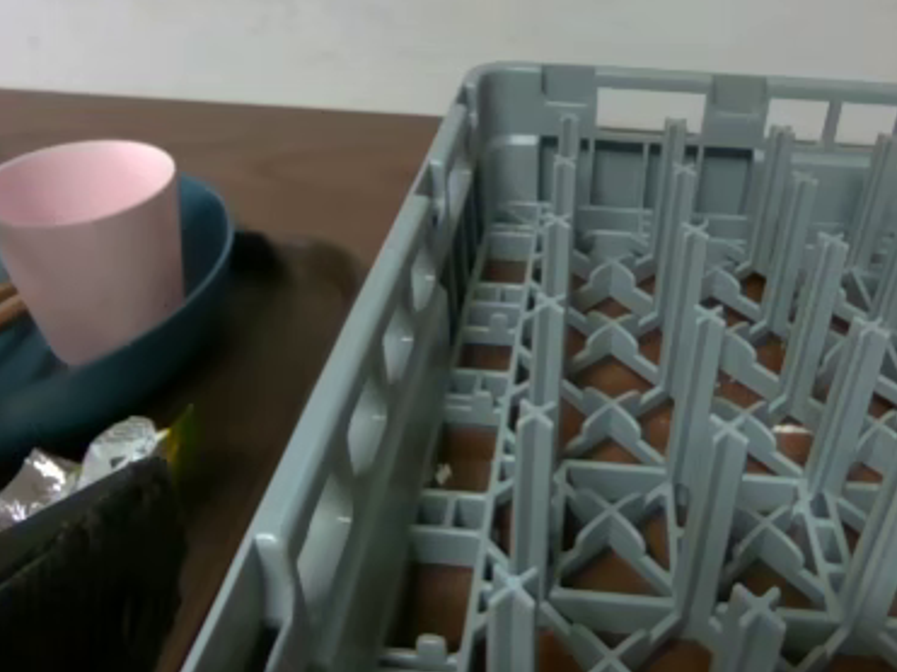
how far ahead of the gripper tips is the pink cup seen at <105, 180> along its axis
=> 24.9cm.
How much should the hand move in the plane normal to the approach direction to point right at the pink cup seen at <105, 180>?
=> Left: 19.6cm, then down: 4.9cm.
